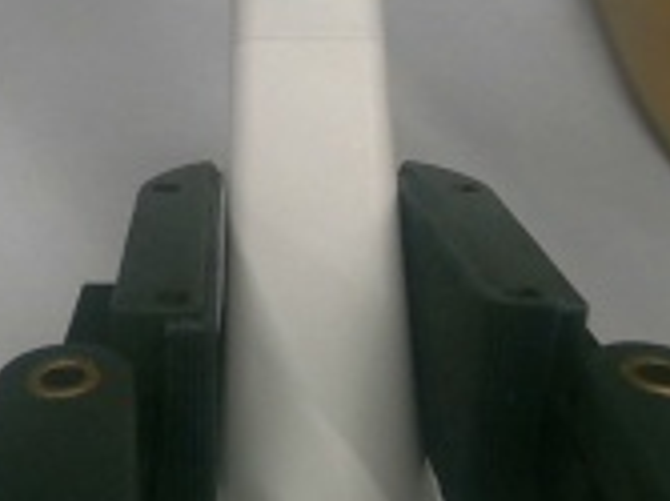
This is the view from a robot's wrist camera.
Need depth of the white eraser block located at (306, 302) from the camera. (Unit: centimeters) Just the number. 8.1
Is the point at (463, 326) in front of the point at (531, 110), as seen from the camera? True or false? true
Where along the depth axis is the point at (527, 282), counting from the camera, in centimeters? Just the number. 7.4
